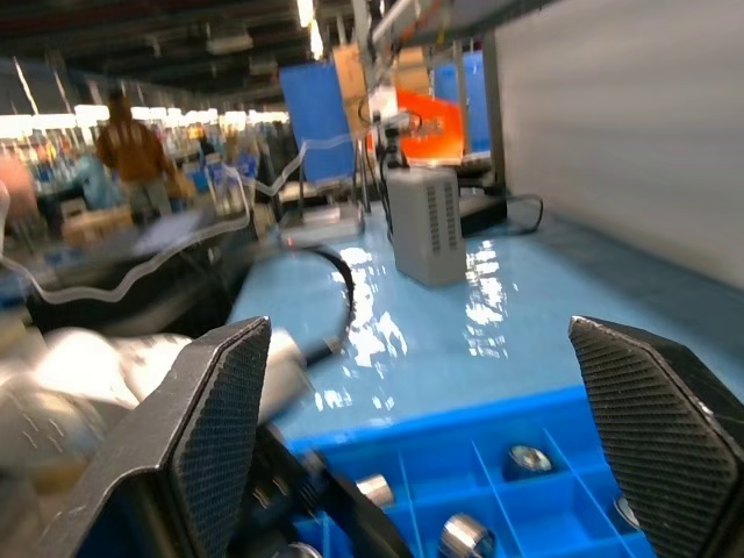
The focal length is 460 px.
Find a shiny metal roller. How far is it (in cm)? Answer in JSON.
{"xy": [466, 539], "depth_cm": 26.1}
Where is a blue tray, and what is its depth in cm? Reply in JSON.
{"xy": [469, 446], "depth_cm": 32.0}
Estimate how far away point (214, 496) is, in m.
0.069
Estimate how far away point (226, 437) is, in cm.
7.5
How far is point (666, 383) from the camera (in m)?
0.072
